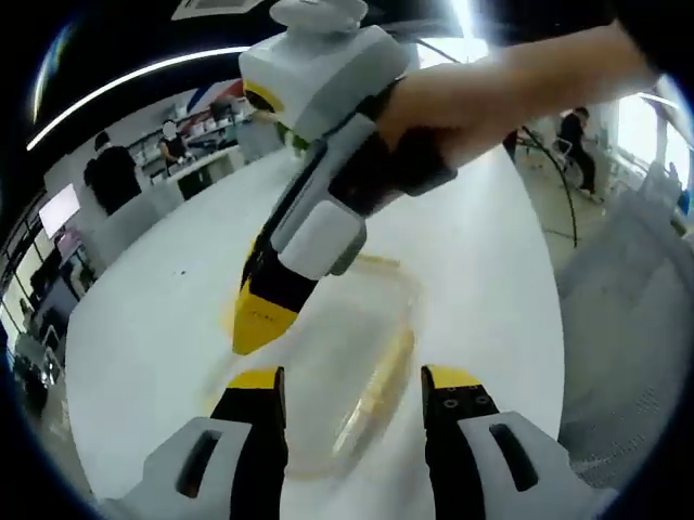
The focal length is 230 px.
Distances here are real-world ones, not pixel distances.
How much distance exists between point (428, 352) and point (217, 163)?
348.6cm

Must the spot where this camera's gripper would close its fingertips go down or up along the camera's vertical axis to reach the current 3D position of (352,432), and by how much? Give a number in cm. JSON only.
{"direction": "down", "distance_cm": 8.7}

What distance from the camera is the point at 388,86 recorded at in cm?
7.6

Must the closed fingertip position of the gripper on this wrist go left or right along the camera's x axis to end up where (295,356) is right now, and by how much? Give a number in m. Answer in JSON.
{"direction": "left", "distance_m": 0.055}

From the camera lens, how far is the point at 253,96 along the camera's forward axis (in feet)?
0.270

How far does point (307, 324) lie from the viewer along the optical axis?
0.790ft

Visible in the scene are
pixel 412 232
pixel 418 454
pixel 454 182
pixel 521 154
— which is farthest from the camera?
pixel 521 154

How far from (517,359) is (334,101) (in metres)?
0.242

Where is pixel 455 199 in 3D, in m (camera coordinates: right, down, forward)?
(0.200, -0.121, 0.408)

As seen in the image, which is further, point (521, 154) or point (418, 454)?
point (521, 154)

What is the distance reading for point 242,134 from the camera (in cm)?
166.5

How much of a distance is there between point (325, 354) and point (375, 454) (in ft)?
0.353

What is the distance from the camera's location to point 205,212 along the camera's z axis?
0.603 meters

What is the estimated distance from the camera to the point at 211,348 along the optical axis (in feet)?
0.738

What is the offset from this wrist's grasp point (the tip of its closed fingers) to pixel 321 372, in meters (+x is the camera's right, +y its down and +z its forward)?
(-0.027, 0.052, 0.071)

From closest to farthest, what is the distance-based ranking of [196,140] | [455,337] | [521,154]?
[455,337], [521,154], [196,140]

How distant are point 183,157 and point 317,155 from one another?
4.067 metres

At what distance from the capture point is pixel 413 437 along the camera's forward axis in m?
0.137

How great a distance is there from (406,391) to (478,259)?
7.76 inches

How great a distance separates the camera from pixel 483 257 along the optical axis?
27.6cm

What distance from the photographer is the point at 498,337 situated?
0.187 m

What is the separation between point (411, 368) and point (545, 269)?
236mm

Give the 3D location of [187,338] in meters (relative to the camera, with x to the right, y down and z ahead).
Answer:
(-0.225, 0.104, 0.239)

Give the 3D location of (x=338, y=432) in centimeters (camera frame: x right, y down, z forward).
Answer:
(-1.2, 13.9, 14.8)

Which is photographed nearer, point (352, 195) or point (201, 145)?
point (352, 195)

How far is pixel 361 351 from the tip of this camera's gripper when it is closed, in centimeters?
9.1

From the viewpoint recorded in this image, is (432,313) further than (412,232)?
No
